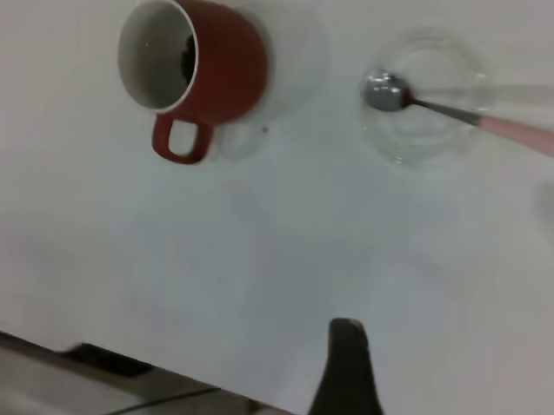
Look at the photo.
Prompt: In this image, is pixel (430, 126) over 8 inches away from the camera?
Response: yep

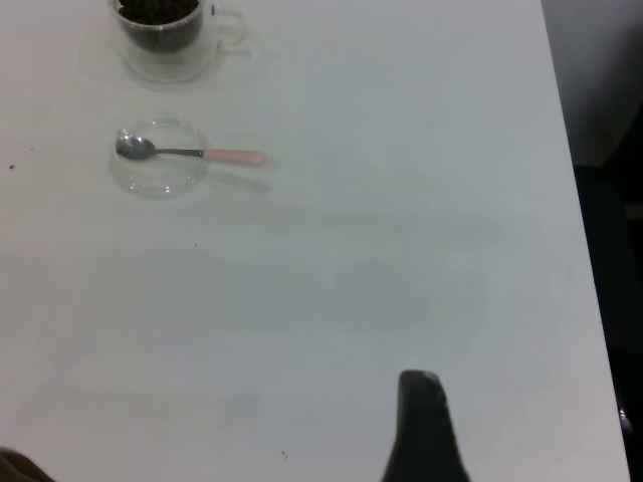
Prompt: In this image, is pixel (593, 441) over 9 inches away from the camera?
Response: yep

